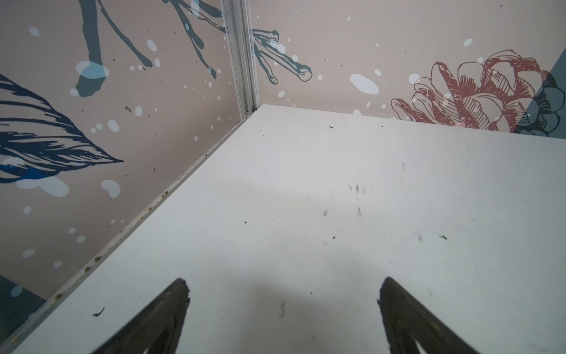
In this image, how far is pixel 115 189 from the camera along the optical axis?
27.0 centimetres

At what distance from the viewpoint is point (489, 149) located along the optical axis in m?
0.32

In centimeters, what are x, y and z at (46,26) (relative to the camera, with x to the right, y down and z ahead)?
(-22.4, -13.0, 18.9)

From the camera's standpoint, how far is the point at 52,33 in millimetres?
193

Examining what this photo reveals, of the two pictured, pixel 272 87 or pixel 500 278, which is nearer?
pixel 500 278

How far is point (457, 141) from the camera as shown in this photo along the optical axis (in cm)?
33.4

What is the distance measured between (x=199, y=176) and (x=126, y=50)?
6.86 inches

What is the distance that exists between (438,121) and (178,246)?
0.51m

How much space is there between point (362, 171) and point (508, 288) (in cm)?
17.0

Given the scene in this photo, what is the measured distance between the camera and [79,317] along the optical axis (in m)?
0.17

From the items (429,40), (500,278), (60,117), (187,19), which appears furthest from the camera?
(429,40)

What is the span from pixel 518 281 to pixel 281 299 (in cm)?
20.7

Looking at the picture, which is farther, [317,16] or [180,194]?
[317,16]

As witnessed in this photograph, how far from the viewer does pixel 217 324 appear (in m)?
0.16

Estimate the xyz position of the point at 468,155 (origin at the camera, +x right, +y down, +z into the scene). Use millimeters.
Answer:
(289, -25, 307)

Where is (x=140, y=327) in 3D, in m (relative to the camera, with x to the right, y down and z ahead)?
(-0.045, 0.045, 0.063)

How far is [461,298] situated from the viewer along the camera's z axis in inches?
6.52

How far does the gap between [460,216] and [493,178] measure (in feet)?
0.33

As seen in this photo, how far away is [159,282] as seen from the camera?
0.18 metres

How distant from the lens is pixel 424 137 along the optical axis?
0.35 meters

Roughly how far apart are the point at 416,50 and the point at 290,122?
261 millimetres

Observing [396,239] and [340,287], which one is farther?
[396,239]

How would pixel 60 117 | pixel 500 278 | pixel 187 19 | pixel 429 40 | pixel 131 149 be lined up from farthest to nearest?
pixel 429 40 > pixel 187 19 > pixel 131 149 > pixel 60 117 > pixel 500 278
